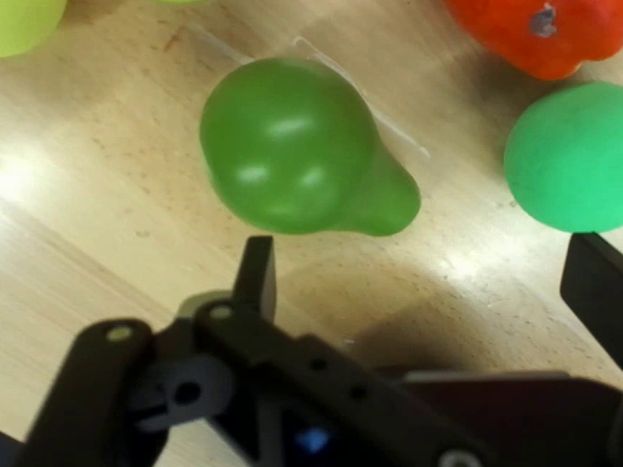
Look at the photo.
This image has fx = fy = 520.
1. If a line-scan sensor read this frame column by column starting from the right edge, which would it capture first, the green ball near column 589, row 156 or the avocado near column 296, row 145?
the green ball
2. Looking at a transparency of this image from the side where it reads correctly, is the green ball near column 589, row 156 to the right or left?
right
